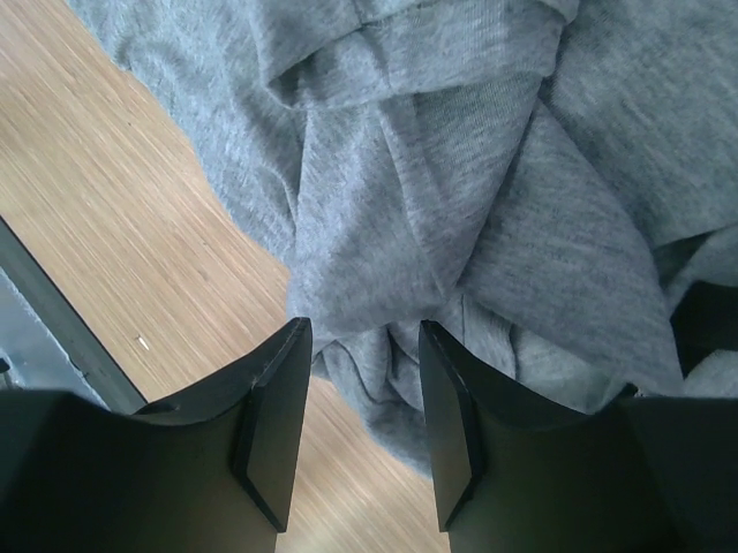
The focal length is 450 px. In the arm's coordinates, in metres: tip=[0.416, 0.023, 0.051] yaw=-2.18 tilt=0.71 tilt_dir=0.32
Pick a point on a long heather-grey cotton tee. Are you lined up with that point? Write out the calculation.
Long heather-grey cotton tee: pixel (509, 172)
Spot straight below the gripper: (374, 320)
Error right in the picture ≈ 0.036 m
Error up in the picture ≈ 0.055 m
Picture right, in the arm's axes = (cos(yaw), sin(yaw)) = (cos(-2.18), sin(-2.18)) = (-0.572, -0.820)
Picture up, in the arm's axes = (-sin(yaw), cos(yaw)) = (0.820, -0.572)
Move = error right * picture right + error up * picture up = 0.036 * (-0.572, -0.820) + 0.055 * (0.820, -0.572) = (0.025, -0.061) m
Goal = tip + move = (0.416, 0.023) + (0.025, -0.061) = (0.441, -0.038) m
Length of the move = sqrt(0.025^2 + (-0.061)^2) = 0.066 m
Lined up (within 0.02 m)? 0.066 >= 0.02, so no
